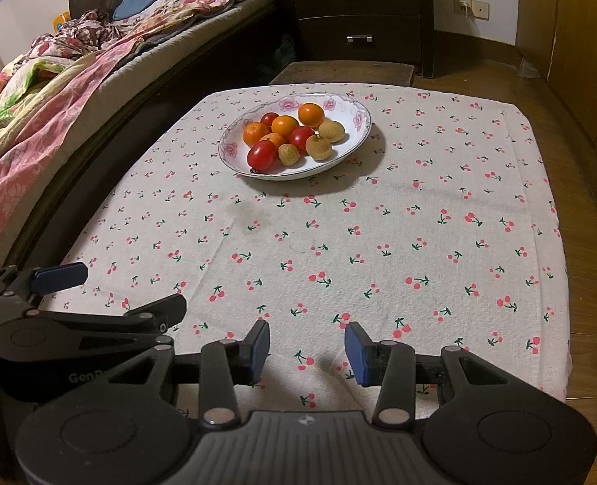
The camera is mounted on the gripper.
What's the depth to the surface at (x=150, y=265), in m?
0.300 meters.

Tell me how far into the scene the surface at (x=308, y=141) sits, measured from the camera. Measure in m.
0.319 meters.

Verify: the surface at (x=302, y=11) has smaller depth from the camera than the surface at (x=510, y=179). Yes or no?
No.

